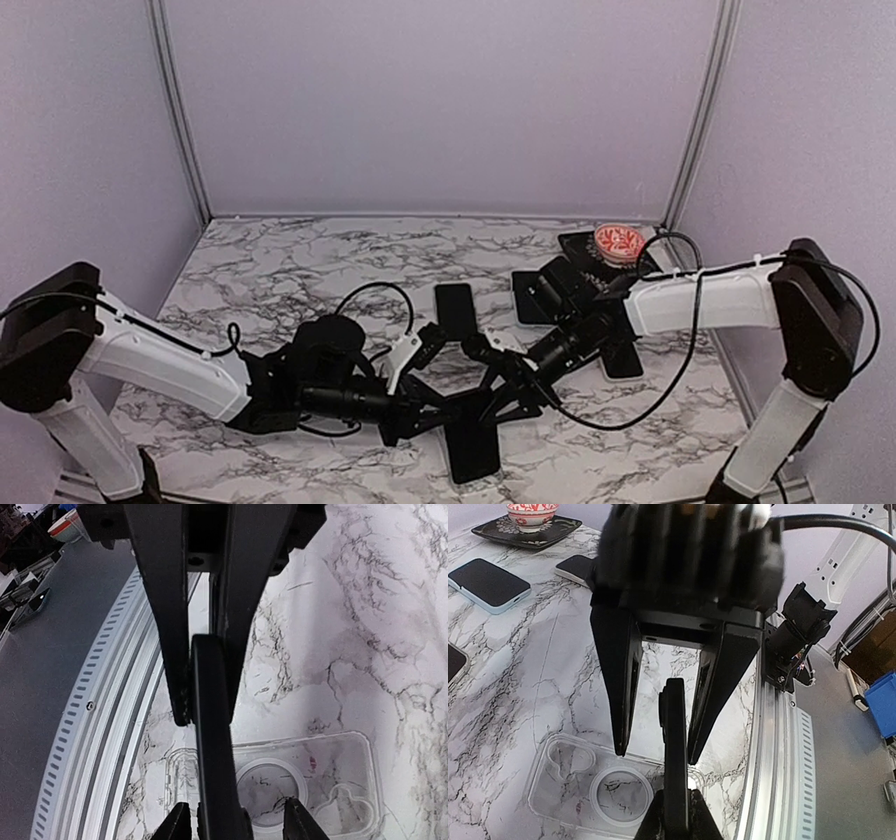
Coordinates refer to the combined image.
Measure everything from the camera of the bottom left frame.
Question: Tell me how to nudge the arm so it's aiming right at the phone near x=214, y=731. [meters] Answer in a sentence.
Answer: The horizontal and vertical correction to target the phone near x=214, y=731 is 0.007 m left and 0.045 m up.

